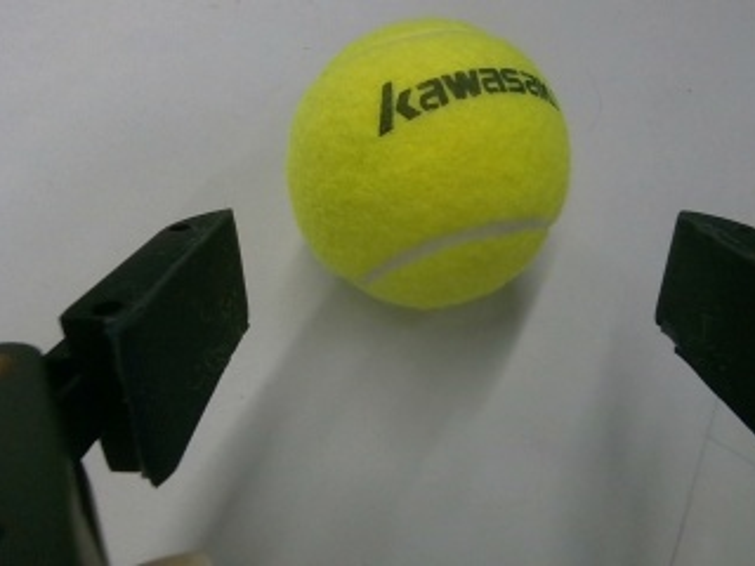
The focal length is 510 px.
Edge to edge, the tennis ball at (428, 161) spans 6.0 cm.
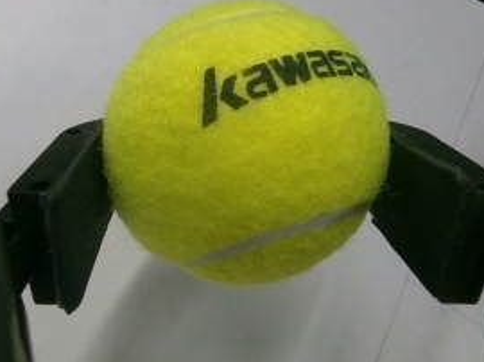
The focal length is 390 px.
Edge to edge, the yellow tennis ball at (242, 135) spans 6.1 cm.
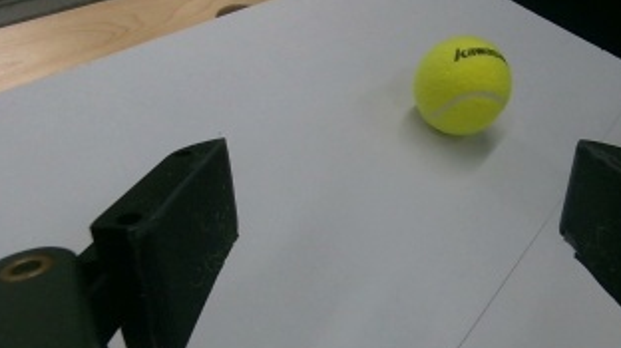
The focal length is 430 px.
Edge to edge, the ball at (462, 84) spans 6.4 cm.
